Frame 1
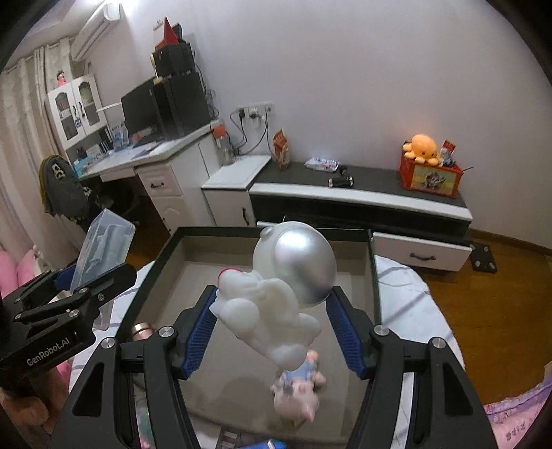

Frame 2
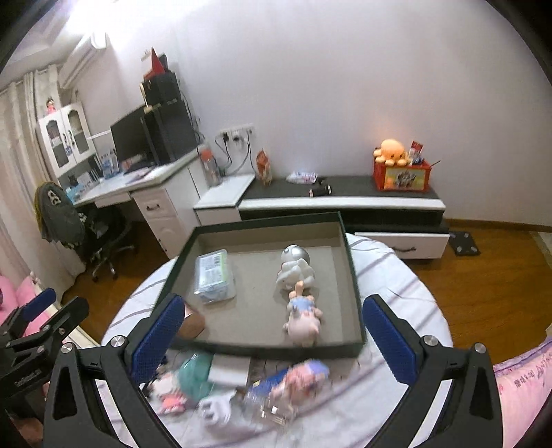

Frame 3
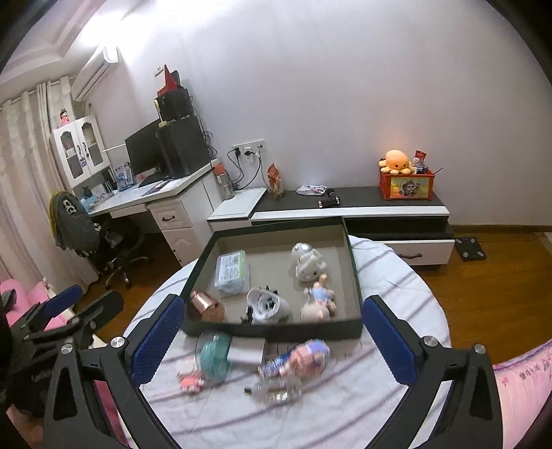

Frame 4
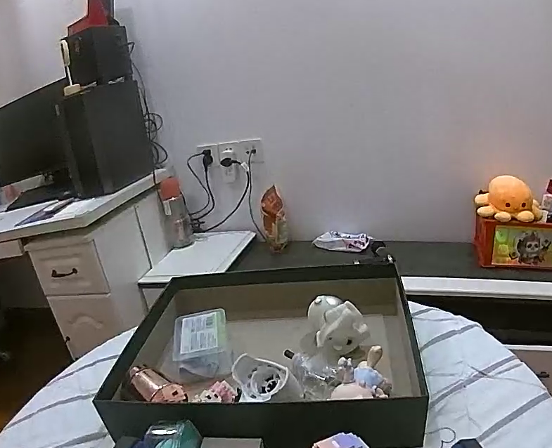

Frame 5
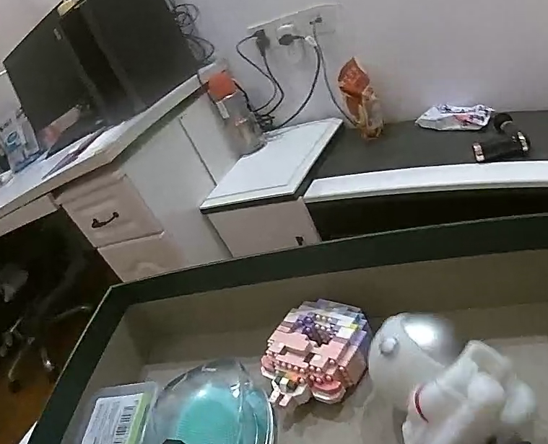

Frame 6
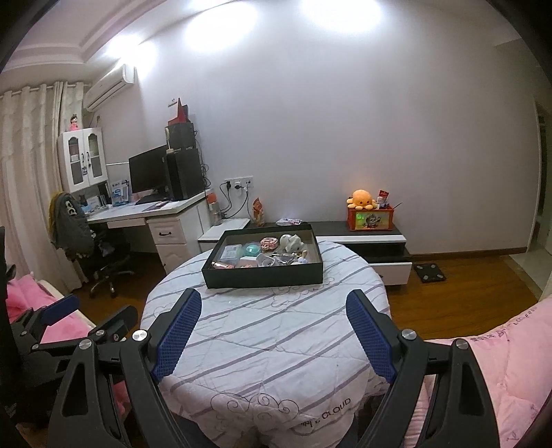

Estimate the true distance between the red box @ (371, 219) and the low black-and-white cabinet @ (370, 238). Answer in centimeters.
15.6 cm or so.
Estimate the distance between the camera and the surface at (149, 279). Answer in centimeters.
Depth: 181.7 cm.
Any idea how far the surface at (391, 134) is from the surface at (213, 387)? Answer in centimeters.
It's about 176.1 cm.
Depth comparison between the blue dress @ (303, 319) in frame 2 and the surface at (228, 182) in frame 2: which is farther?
The surface at (228, 182) in frame 2 lies farther out.
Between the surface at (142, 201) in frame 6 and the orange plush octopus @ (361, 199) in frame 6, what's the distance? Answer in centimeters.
185.1 cm or so.
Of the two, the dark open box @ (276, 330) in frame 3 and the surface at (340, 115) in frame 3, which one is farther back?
My answer is the surface at (340, 115) in frame 3.
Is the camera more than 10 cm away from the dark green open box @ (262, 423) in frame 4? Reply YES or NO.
YES
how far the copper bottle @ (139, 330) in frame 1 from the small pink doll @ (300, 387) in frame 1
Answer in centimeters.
I get 18.9 cm.
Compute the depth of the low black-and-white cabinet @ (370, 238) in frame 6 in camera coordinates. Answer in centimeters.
130.6 cm, roughly.
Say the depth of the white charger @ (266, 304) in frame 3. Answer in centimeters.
I'd say 30.3 cm.
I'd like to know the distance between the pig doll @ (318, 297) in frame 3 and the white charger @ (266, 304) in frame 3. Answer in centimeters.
Best guess: 7.8 cm.
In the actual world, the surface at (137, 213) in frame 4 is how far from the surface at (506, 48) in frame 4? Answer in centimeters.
I'd say 134.5 cm.
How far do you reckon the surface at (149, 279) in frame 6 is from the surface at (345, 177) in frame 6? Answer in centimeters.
198.5 cm
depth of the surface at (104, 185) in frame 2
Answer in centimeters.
I'd estimate 138.2 cm.
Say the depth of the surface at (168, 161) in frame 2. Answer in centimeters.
The depth is 112.7 cm.
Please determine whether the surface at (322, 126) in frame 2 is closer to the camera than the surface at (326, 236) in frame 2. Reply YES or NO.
NO
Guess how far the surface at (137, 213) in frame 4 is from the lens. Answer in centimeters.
About 143.0 cm.
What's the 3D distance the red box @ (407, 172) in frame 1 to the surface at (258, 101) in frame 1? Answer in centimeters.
Around 91.1 cm, point to point.
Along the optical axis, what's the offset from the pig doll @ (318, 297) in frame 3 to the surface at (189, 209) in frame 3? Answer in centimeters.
About 90.3 cm.
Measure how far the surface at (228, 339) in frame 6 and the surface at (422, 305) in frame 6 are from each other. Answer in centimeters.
About 139.0 cm, straight-line.
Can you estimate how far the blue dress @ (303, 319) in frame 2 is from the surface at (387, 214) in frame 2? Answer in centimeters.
That's roughly 97.2 cm.
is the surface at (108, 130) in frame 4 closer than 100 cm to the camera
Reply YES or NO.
NO
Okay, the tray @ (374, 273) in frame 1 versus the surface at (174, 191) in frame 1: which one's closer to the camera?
Should be the tray @ (374, 273) in frame 1.
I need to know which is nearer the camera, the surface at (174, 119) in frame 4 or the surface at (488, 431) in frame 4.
Closer: the surface at (488, 431) in frame 4
